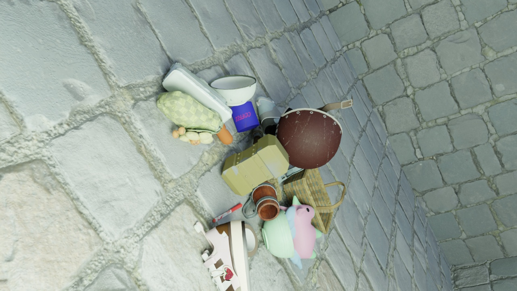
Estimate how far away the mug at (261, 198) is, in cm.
115.1
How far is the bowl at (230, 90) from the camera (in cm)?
122.0
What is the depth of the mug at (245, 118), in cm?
128.1
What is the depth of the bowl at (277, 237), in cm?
115.5
